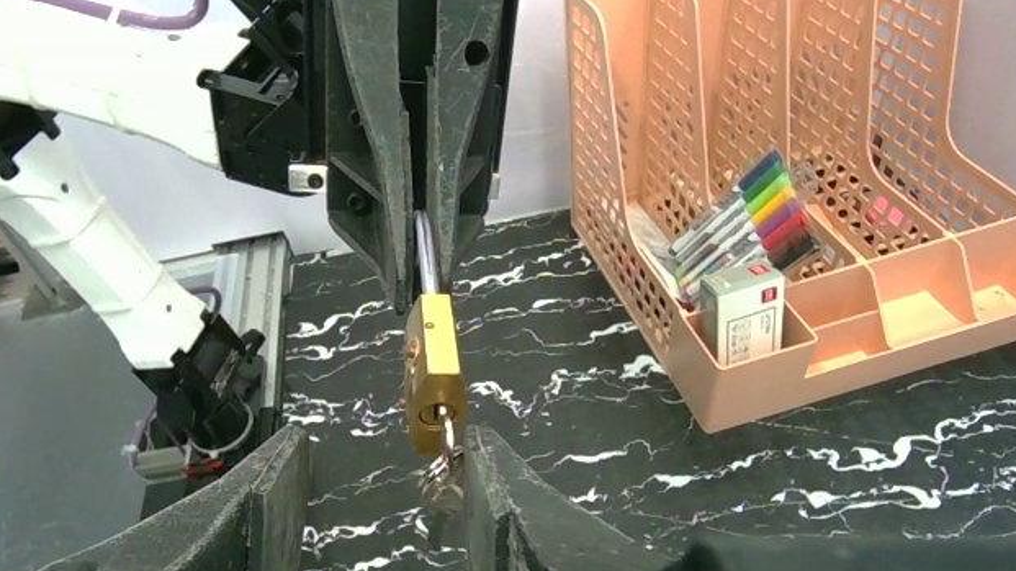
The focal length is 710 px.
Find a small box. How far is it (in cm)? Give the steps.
Pixel: (743, 290)
Edges: (740, 267), (750, 358)
Size in the image = √((750 - 740)² + (358 - 267)²) = 92 px
Physical size ≈ 7.5 cm
Distance from the camera = focal length × physical size / size in the image = 710 × 7.5 / 92 = 57.9 cm
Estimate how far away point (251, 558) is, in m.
0.095
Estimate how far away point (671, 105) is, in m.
0.676
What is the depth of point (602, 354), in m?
0.693
